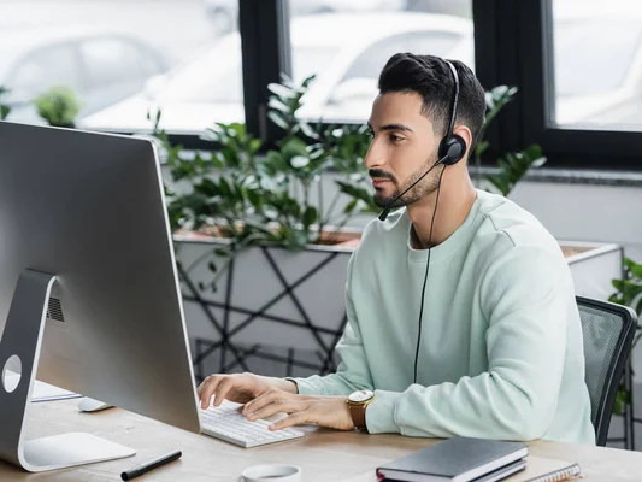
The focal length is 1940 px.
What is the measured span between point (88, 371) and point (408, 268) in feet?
2.07

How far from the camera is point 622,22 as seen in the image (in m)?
5.28

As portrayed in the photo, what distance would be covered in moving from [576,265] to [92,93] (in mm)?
3282

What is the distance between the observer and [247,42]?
21.5 feet

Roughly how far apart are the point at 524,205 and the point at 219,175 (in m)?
1.02

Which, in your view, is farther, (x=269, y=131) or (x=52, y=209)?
(x=269, y=131)

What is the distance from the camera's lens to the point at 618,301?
4445mm

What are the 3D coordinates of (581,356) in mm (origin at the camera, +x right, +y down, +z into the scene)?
(405, 179, 3030)

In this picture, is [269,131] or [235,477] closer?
[235,477]

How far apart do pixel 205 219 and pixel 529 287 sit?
2863 mm

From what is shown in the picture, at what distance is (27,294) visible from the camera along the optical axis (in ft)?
9.19

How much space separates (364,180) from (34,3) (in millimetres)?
2662

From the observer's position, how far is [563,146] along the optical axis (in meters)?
5.51

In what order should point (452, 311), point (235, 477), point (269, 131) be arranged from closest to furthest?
point (235, 477), point (452, 311), point (269, 131)

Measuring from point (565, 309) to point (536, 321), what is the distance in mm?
88

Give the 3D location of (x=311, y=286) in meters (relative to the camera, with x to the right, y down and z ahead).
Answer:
(-0.03, 0.12, 5.14)

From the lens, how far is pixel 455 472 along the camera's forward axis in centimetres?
233

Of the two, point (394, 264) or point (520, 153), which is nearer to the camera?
point (394, 264)

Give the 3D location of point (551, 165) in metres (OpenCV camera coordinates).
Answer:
(0.65, -0.21, 5.52)

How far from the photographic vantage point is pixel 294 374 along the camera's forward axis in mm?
5564

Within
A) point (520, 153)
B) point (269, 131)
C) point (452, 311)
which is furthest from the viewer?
point (269, 131)

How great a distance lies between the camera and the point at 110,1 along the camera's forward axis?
23.8 feet

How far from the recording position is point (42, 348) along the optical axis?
9.61 ft
